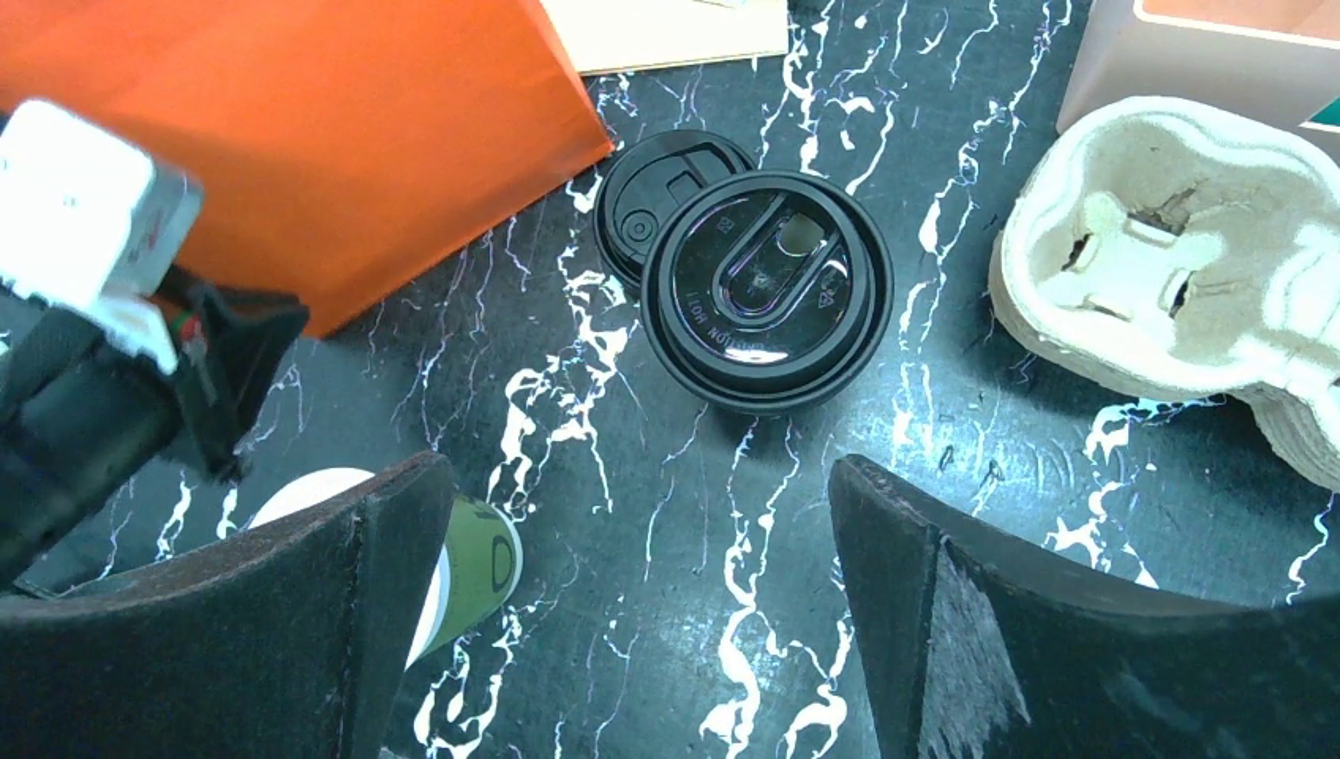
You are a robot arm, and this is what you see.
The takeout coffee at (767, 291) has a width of 8.7 cm.
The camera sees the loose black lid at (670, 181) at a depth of 33.4 cm.
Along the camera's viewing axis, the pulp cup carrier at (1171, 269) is 28.8 cm out.
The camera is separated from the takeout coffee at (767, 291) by 23.4 cm.
